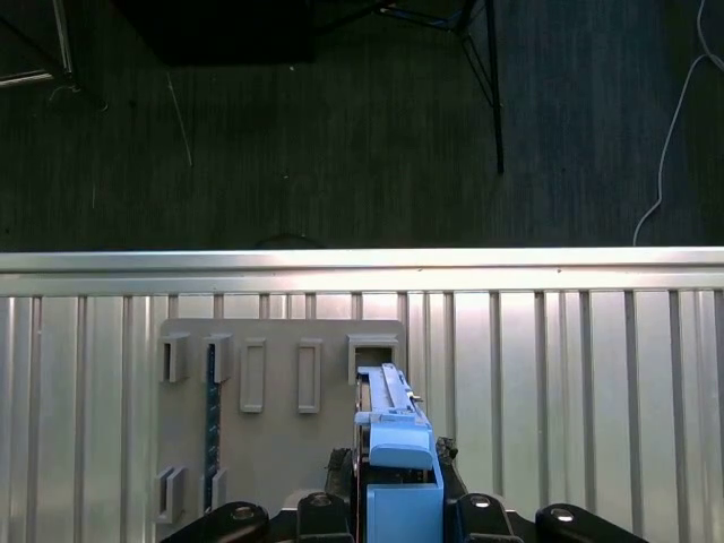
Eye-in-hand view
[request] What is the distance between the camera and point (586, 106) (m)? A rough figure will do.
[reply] Roughly 1.19 m.
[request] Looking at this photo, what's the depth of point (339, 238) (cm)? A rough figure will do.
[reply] Roughly 118 cm.
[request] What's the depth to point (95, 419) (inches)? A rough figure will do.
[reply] Roughly 15 in.
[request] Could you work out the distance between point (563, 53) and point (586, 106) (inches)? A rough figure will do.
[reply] Roughly 6 in.
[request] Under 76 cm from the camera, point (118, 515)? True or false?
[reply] True.
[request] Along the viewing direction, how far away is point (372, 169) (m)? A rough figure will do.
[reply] Roughly 1.19 m.
